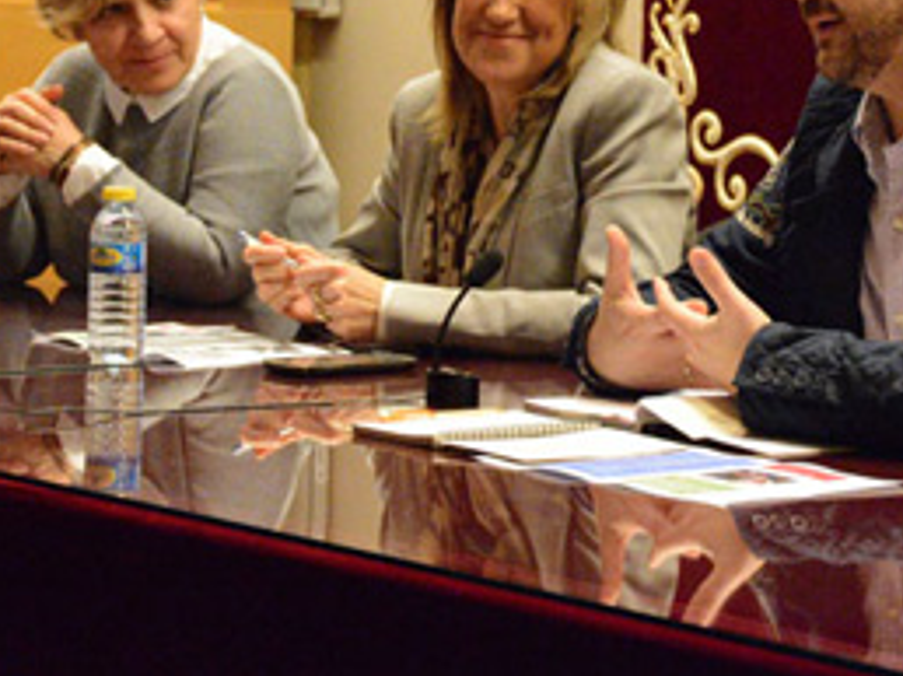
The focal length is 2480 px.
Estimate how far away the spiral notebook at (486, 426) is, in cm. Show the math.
Edge pixels: (352, 428), (585, 428)
Real size across the line of sight ≈ 22.2 cm
Size in the image = 585 - 352 = 233 px
Depth = focal length · real size / size in the image = 2480 · 22.2 / 233 = 236.3 cm
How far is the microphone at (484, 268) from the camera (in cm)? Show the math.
Edge pixels: (482, 252), (455, 410)
Real size across the line of sight ≈ 16.4 cm
Size in the image = √((482 - 455)² + (410 - 252)²) = 160 px
Depth = focal length · real size / size in the image = 2480 · 16.4 / 160 = 254.2 cm
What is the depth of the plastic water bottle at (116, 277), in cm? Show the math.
Edge pixels: (119, 185), (115, 367)
Real size across the line of sight ≈ 21.3 cm
Size in the image = √((119 - 115)² + (367 - 185)²) = 182 px
Depth = focal length · real size / size in the image = 2480 · 21.3 / 182 = 290.2 cm
